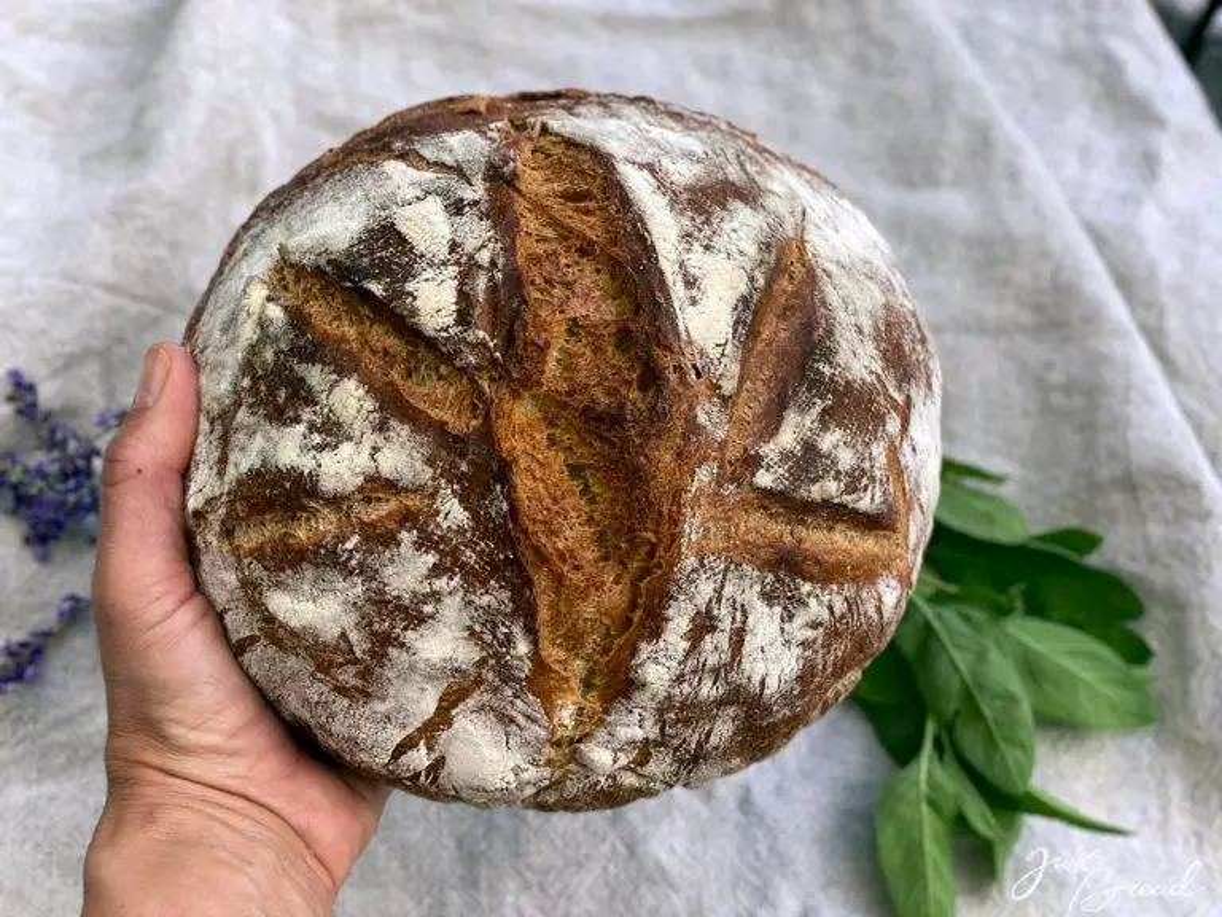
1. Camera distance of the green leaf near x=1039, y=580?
Maybe 22.9 inches.
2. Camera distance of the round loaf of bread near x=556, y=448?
Maybe 16.1 inches.
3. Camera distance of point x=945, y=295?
Maybe 25.0 inches.
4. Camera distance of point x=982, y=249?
Maybe 25.1 inches.
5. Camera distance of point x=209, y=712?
Maybe 17.5 inches.
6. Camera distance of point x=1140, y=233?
Maybe 25.1 inches.
